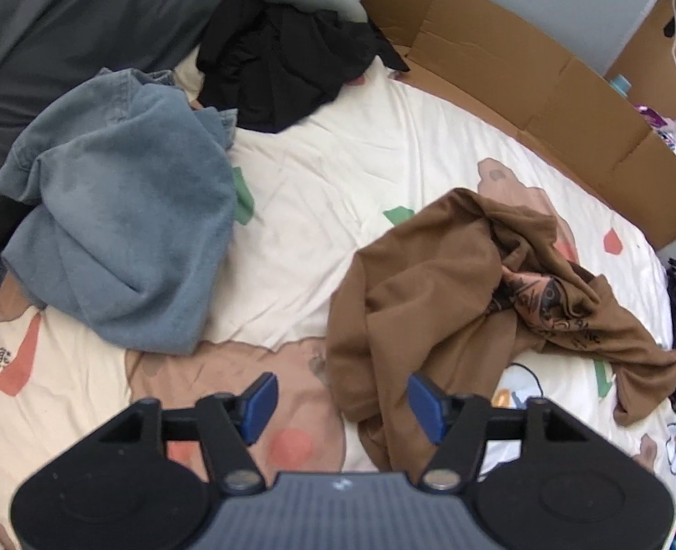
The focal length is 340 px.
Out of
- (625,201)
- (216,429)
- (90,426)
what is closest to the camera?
(216,429)

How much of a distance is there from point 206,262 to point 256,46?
0.33 m

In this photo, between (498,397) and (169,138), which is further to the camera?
(498,397)

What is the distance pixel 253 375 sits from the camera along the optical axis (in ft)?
0.90

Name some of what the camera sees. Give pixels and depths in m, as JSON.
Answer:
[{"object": "cream bear-print sheet", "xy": [337, 168], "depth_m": 0.393}, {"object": "brown shirt", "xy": [438, 297], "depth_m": 0.295}, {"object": "black garment", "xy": [291, 58], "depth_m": 0.381}, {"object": "rumpled blue-grey garment", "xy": [116, 214], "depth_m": 0.248}]

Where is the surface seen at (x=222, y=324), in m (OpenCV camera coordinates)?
(-0.102, 0.043, 0.284)

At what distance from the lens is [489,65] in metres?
0.53

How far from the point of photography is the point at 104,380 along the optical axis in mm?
240

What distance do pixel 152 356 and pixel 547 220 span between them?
38.9 cm

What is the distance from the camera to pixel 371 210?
379 millimetres

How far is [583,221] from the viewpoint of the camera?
47.4cm

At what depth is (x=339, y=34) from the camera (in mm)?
381

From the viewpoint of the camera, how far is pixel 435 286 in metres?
0.30

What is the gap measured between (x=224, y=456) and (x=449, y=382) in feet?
0.87

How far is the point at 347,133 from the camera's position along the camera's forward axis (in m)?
0.42

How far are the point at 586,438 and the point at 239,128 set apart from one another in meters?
0.44

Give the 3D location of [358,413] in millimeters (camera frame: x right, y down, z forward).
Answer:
(17, 115, 265)

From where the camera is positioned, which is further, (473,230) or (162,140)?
(473,230)
